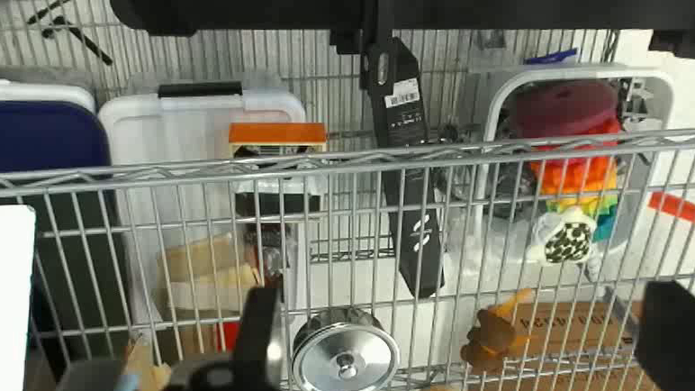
Operator: Point to any lid. Answer 'n/a' if you can't see it.
Robot: column 368, row 368
